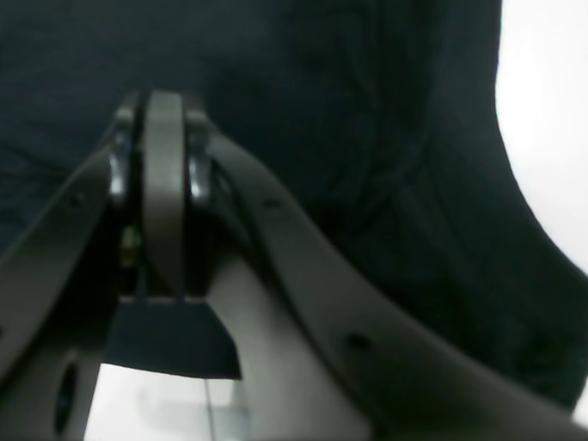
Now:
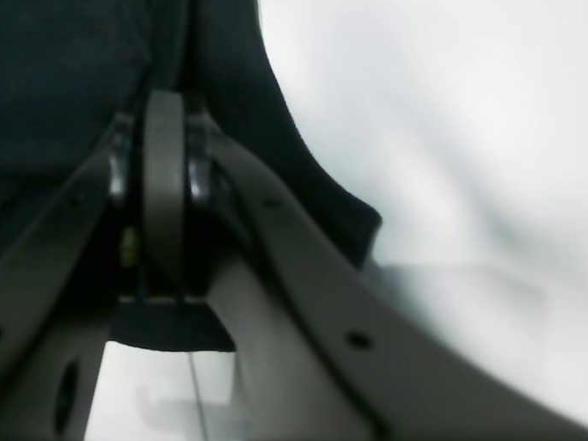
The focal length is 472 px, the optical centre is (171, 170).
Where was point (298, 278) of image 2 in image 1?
on the gripper
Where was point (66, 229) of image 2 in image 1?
on the gripper
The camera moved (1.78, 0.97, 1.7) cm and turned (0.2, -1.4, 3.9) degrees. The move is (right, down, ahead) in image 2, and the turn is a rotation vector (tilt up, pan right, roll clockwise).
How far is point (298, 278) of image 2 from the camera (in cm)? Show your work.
In image 1: it moves with the camera, so can't triangulate
Depth ≈ 6.8 cm
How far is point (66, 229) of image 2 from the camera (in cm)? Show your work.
In image 1: it moves with the camera, so can't triangulate
Depth ≈ 8.0 cm
